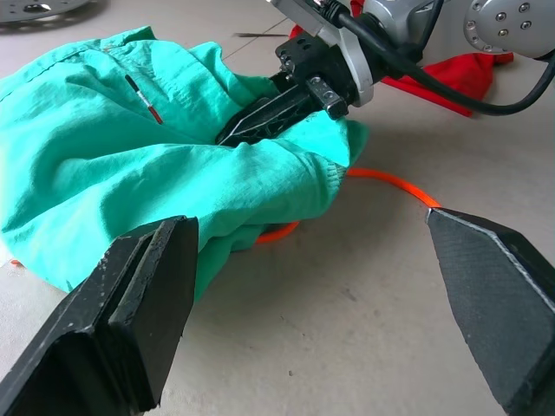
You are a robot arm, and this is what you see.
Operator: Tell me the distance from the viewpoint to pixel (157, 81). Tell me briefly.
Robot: Pixel (157, 81) sits about 0.236 m away.
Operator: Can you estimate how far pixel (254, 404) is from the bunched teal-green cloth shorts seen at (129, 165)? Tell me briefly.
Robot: About 0.129 m apart.
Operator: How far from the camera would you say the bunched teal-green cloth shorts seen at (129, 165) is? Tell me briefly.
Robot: 0.174 m, roughly.
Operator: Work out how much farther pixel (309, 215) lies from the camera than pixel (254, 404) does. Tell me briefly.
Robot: Pixel (309, 215) is farther by 0.048 m.
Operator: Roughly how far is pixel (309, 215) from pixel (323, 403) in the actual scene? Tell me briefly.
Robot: They're about 0.095 m apart.
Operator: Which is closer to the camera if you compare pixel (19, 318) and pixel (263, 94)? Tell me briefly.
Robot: Pixel (19, 318) is closest.
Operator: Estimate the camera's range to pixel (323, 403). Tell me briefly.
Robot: Around 0.152 m.
